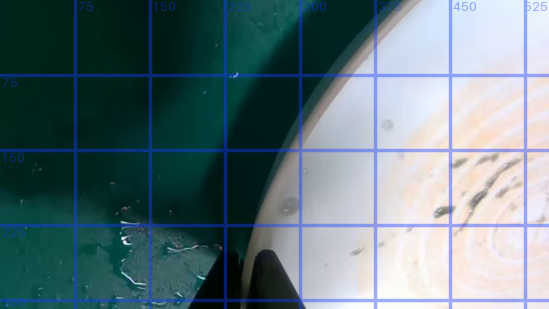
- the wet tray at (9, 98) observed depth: 7.0 centimetres
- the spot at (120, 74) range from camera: 7.3 centimetres
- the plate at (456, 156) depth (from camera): 9.8 centimetres
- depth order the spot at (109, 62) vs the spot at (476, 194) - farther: the spot at (476, 194)
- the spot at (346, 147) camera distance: 8.9 centimetres
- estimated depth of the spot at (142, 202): 8.8 centimetres
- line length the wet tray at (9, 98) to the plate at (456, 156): 10.1 centimetres
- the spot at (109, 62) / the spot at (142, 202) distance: 3.3 centimetres
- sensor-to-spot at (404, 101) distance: 8.7 centimetres
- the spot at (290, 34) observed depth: 7.6 centimetres
